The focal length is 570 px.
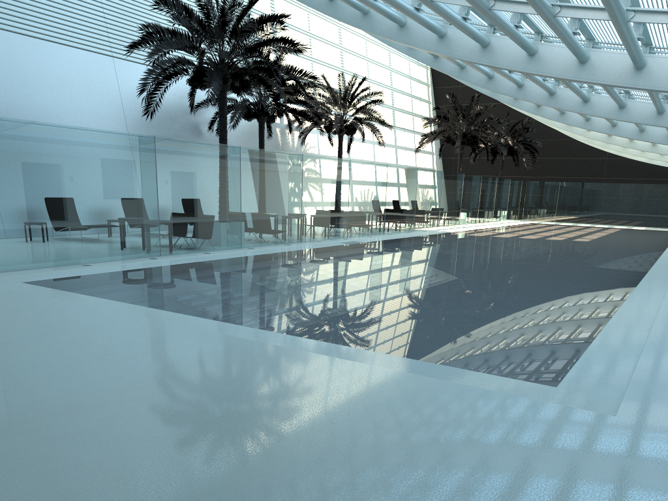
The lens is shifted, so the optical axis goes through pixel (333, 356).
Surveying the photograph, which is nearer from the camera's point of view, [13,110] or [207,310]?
[207,310]

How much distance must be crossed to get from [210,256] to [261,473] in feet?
36.7

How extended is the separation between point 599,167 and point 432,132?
13.8m

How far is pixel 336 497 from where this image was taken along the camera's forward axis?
3154mm

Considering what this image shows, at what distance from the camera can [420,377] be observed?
17.2 ft

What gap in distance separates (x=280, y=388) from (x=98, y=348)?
86.9 inches

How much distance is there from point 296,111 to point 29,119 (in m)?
9.49

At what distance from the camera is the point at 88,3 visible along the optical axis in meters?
18.5

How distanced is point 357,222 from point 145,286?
1226cm

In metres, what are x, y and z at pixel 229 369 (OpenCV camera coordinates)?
(-0.97, 0.12, 5.29)

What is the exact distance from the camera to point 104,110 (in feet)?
61.8

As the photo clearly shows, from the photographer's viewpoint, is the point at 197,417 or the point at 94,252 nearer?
the point at 197,417

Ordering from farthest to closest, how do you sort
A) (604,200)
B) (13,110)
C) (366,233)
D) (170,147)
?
1. (604,200)
2. (366,233)
3. (13,110)
4. (170,147)

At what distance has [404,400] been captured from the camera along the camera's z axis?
465 centimetres

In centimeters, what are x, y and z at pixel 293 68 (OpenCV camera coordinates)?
(-108, -772, 1528)

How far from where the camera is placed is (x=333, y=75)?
1212 inches

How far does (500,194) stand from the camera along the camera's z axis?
113 feet

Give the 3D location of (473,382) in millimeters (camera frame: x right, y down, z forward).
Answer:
(1289, 242, 5240)

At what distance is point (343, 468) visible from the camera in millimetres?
3483

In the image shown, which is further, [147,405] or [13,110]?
[13,110]

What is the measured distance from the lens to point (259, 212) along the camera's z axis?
52.4ft

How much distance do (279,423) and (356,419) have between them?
58cm

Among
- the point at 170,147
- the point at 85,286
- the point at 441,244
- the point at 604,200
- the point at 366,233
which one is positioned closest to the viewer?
the point at 85,286
